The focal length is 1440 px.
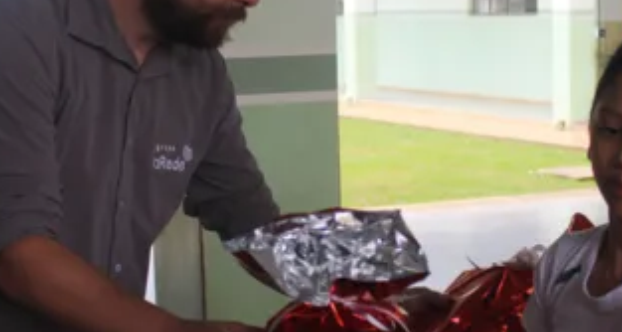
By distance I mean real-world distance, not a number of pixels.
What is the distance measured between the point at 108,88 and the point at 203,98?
6.2 inches

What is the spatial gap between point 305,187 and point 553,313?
138 cm

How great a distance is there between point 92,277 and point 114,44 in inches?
12.6

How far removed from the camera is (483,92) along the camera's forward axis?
1675cm

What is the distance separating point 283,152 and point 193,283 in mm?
321

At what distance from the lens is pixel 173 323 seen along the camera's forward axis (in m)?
1.52

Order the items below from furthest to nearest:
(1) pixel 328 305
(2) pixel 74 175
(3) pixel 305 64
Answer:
(3) pixel 305 64 → (2) pixel 74 175 → (1) pixel 328 305

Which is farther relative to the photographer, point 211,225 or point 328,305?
point 211,225

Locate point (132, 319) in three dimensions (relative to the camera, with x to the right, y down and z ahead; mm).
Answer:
(-187, 160, 1520)

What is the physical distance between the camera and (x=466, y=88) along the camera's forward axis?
17.1m

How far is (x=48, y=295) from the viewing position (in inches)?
60.3

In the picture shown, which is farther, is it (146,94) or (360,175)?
(360,175)

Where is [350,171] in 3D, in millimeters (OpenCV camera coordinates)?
(357, 54, 12934)

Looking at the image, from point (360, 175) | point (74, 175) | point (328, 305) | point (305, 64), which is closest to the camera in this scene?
point (328, 305)

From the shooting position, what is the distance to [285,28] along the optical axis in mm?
2834

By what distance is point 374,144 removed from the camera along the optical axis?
48.2 ft

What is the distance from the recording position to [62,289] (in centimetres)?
153

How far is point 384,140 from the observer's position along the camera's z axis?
15.1m

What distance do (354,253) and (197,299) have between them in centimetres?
143

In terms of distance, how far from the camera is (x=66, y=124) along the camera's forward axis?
1693 mm

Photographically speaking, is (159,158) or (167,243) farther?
(167,243)

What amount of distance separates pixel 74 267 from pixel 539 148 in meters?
12.3

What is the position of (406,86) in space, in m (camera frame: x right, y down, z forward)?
(1.18, -0.98, 17.86)
